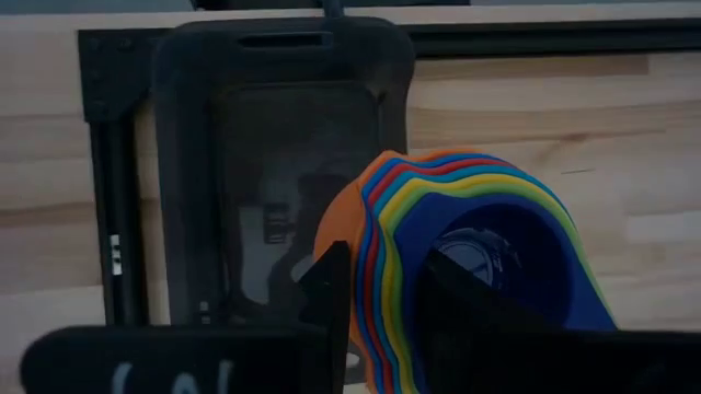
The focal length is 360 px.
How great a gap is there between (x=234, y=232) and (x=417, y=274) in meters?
0.205

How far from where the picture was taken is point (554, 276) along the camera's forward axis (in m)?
0.104

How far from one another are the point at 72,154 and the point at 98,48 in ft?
0.257

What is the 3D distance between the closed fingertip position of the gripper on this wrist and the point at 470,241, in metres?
0.031

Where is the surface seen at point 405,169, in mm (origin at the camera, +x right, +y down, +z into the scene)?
(15, -9, 101)

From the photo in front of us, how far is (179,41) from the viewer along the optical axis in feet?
0.735

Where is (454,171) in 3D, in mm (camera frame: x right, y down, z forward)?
(29, -8, 102)

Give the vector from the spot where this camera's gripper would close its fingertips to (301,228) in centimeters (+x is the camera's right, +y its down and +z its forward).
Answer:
(-4.9, 0.2, 15.9)

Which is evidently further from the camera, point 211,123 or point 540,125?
point 540,125

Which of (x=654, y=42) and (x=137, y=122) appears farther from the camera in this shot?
(x=654, y=42)

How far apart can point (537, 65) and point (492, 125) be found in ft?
0.205

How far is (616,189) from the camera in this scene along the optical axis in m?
0.289

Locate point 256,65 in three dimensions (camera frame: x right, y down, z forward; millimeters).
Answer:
(-67, -94, 246)

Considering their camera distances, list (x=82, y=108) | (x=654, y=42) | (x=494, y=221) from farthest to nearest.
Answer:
(x=654, y=42) → (x=82, y=108) → (x=494, y=221)

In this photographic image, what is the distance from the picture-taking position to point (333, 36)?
0.772 ft

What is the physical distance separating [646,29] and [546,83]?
0.290 ft

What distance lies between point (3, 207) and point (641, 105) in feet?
1.641

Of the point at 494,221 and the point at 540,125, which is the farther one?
the point at 540,125

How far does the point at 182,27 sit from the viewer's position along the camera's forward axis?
22.4 cm

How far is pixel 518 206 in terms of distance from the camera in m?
0.100

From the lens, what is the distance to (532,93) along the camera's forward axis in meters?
0.283

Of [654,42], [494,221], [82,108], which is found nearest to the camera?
[494,221]

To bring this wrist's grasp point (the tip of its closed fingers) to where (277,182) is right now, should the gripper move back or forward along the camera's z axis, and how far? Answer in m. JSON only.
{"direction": "forward", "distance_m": 0.158}

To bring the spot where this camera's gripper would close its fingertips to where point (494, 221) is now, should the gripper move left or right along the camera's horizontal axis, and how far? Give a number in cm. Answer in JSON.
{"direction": "right", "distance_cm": 3.4}

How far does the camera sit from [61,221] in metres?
0.257

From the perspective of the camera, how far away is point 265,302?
265 millimetres
